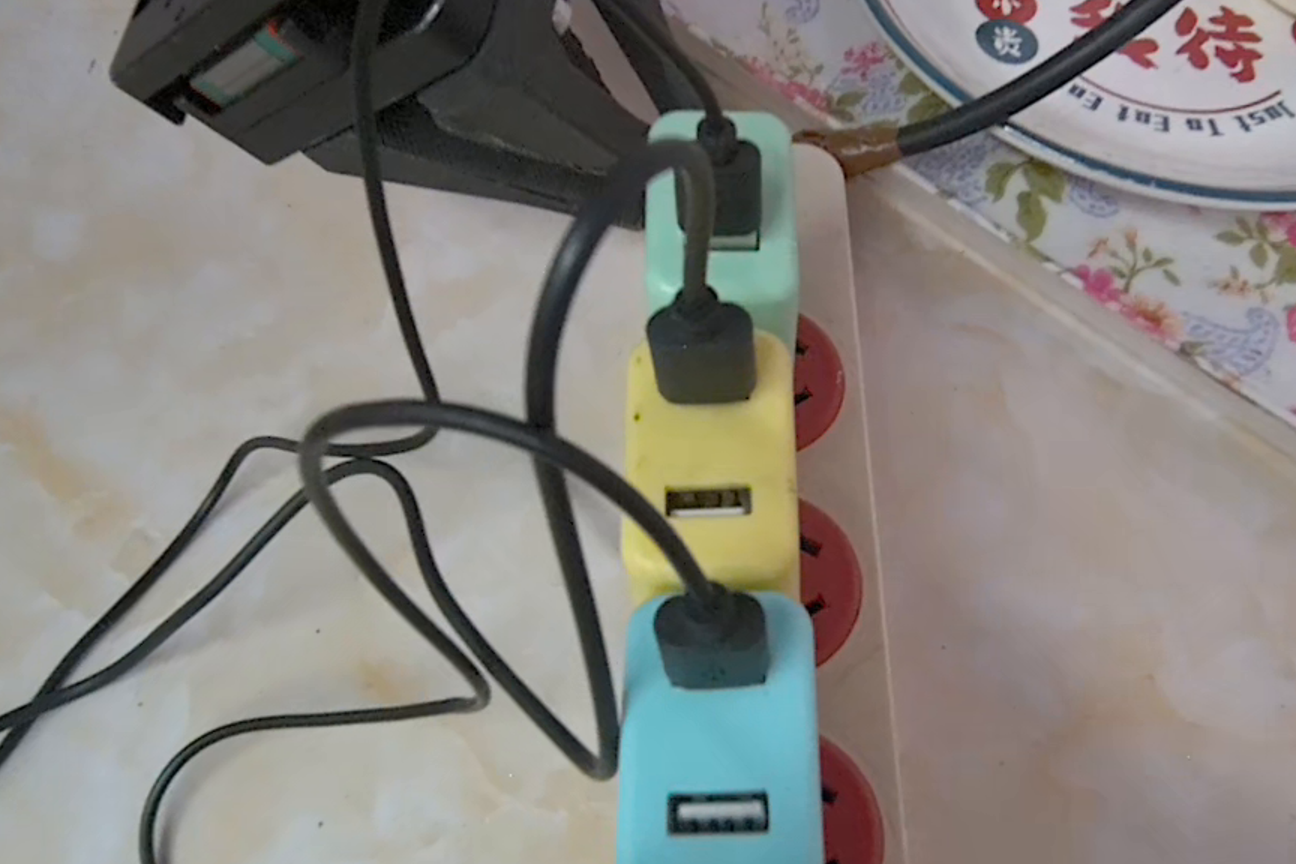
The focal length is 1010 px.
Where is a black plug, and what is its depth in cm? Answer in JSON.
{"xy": [713, 642], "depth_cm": 12.4}
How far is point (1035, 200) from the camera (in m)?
0.28
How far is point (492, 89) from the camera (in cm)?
17.4
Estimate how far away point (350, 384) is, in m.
0.25
